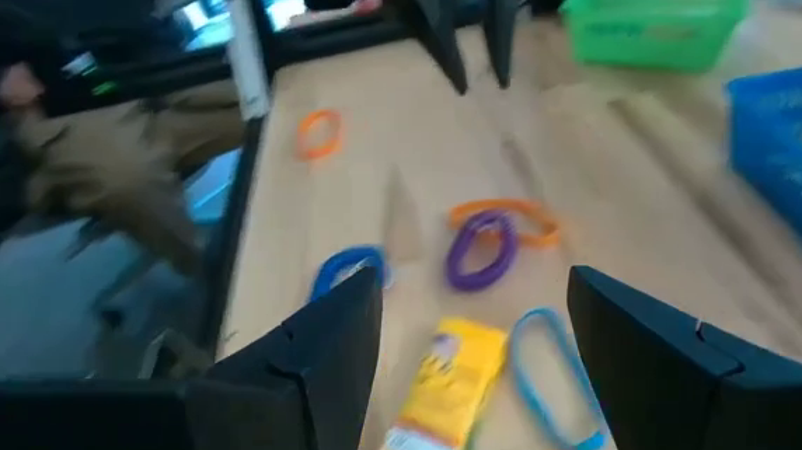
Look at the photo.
The purple coil doesn't move. Which direction in the frame, up or down, does the yellow box at 461,365 have to travel to reach it?
up
How must the purple coil at 470,282 translate in the camera frame (left/right, up/down, forward/back) to arrive where the green basket at 651,16 is? I need it in m. Positive means right and up and forward.
0.167, 0.213, 0.123
Would the fingertips stop short of the yellow box at 461,365 with the gripper advancing 0.038m?
yes
To get to the yellow box at 461,365, must the green basket at 651,16 move right or left in the picture?
left
